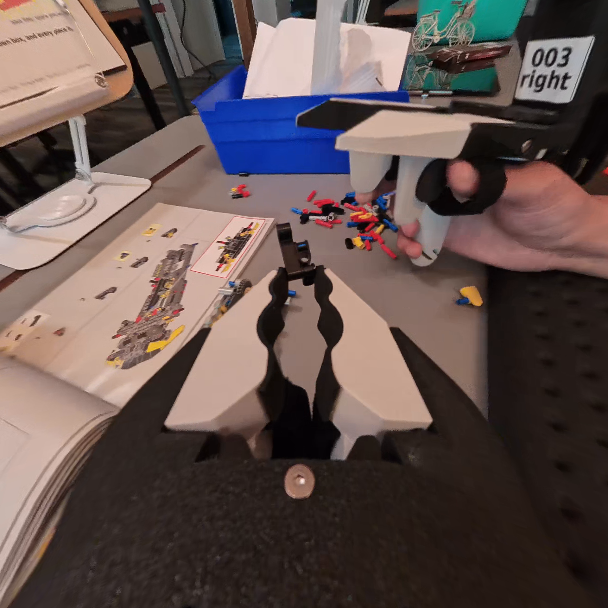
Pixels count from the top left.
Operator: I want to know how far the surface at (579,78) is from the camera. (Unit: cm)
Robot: 14.9
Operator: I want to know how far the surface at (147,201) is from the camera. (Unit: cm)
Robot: 39.6
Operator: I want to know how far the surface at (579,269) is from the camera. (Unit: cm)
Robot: 20.9
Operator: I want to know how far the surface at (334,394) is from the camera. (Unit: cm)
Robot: 7.2
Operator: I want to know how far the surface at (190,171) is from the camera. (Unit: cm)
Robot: 44.9
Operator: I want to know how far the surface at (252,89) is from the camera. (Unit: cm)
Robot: 43.6
